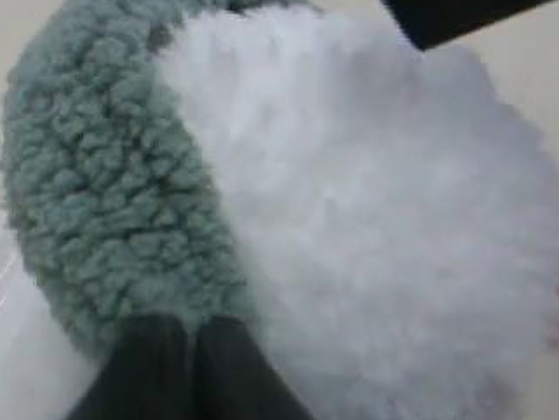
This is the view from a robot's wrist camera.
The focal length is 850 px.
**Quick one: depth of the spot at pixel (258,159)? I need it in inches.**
Around 5.8 inches

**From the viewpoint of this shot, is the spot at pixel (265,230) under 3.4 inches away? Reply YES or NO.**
NO

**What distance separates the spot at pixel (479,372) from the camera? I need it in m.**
Around 0.151 metres

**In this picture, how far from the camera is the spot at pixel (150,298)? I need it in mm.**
Around 131 millimetres

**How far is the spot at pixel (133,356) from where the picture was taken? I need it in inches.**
Around 4.0 inches

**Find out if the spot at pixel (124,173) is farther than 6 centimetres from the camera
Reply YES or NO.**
YES

